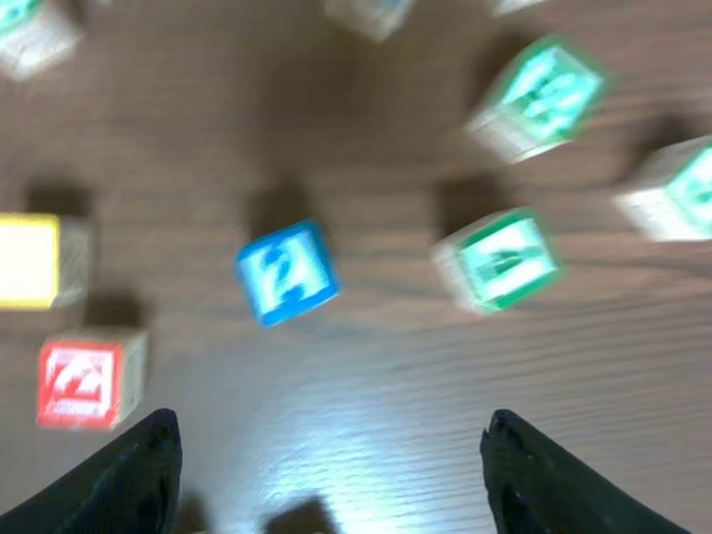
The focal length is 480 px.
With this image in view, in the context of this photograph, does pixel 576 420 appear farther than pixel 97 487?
Yes

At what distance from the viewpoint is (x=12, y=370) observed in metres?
0.198

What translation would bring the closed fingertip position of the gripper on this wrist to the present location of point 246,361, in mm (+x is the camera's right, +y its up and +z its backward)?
(-41, -7, -112)

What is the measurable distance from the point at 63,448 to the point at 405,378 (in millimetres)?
153

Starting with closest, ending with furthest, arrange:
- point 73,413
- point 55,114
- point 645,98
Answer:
point 73,413 → point 55,114 → point 645,98

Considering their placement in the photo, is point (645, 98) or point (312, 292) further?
point (645, 98)

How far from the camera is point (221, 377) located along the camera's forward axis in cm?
20.6

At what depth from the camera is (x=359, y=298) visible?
0.689 feet

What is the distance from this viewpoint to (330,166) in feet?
0.678

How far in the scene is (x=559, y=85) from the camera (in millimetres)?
184

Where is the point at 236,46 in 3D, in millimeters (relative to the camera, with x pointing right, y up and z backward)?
(-51, 93, -201)

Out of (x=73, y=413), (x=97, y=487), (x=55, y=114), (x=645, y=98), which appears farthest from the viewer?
(x=645, y=98)

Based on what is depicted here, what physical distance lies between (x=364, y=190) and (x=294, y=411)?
10.1 centimetres

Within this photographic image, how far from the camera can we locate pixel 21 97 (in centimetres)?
19.3

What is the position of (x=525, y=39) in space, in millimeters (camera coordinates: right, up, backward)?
(73, 99, -212)

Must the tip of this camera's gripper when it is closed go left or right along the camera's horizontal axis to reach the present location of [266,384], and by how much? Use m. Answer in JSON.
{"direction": "left", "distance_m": 0.033}

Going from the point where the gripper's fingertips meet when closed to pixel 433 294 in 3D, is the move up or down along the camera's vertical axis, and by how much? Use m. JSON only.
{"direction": "up", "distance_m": 0.022}

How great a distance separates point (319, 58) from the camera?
204 millimetres

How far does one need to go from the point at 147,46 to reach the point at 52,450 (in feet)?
0.585

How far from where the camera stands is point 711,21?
21.9cm

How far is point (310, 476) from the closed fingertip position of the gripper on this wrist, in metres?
0.131

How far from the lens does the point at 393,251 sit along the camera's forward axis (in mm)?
211

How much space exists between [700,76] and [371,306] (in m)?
0.177

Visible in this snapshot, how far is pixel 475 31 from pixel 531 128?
56 millimetres

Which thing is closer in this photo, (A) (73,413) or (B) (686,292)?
(A) (73,413)

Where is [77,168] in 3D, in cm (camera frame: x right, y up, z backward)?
(-11.8, 4.2, -19.7)

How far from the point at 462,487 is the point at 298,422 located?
0.260 feet
